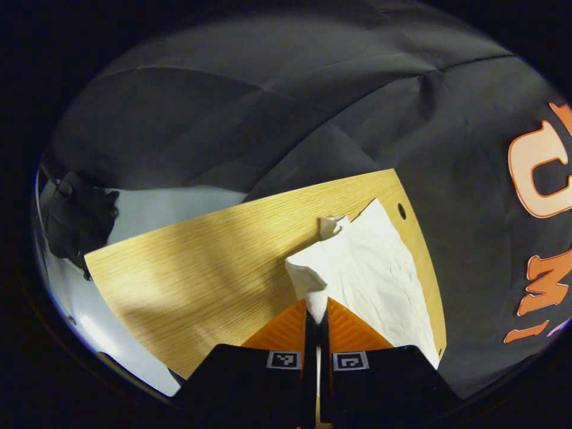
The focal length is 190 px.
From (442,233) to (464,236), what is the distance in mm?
88

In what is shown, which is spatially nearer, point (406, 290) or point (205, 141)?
point (406, 290)

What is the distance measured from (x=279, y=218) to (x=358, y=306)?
177 millimetres

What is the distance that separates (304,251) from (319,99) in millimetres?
447

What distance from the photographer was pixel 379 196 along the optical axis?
40.2 cm

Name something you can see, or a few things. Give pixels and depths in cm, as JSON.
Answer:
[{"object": "wooden table", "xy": [199, 268], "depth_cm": 14.6}]

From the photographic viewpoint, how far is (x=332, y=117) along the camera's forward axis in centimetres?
47.9

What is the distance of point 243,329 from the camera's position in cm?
14.4

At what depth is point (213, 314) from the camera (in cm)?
13.6

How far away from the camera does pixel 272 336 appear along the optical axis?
8.2 cm

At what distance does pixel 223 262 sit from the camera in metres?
0.161

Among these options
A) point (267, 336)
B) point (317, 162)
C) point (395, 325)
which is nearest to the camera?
point (267, 336)

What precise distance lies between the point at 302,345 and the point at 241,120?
544 mm

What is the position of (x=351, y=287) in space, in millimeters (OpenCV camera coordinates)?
(87, 115, 233)

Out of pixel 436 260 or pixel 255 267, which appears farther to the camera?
pixel 436 260

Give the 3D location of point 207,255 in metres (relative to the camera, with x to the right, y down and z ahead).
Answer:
(-0.070, 0.040, 0.154)

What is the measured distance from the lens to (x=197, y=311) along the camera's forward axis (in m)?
0.129

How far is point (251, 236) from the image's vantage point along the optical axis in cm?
18.7
